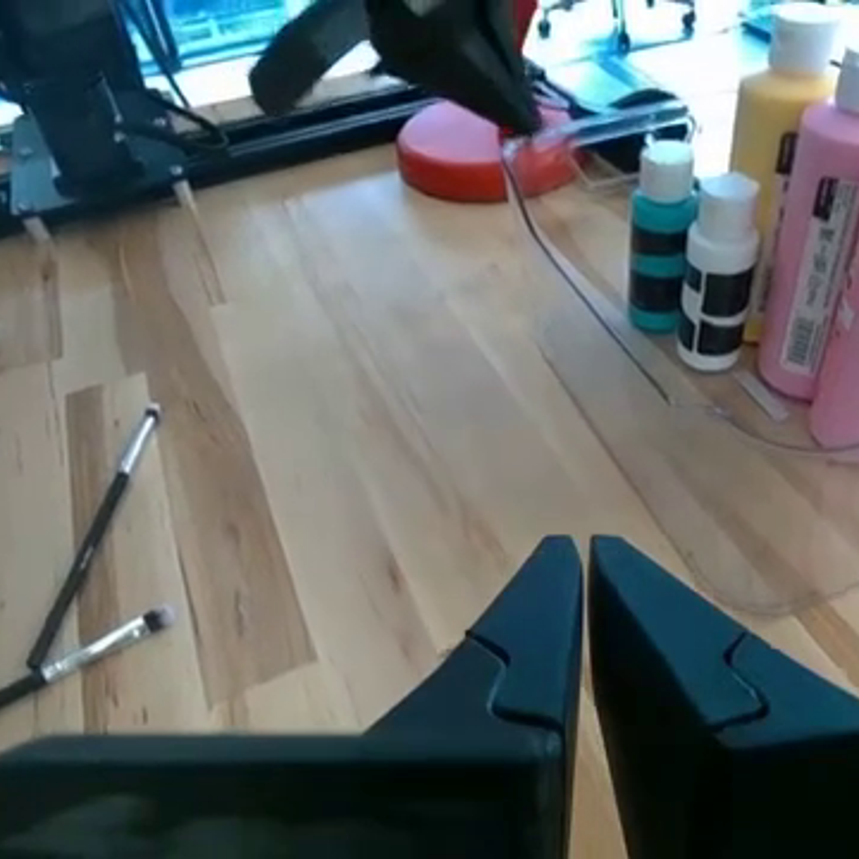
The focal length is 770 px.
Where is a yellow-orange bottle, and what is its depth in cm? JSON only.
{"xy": [793, 84], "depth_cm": 34.0}
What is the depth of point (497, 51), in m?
0.347
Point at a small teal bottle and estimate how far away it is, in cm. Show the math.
Location: (664, 204)
Edges: (660, 333), (666, 142)
Span in the image = √((666 − 660)² + (333 − 142)²) = 191 px
Actual span ≈ 10.5 cm
Distance = focal length × actual span ÷ span in the image = 770 × 10.5 ÷ 191 = 42.3 cm
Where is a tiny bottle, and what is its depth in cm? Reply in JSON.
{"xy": [724, 235], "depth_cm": 36.7}
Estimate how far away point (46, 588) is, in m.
0.337
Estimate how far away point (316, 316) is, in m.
0.475
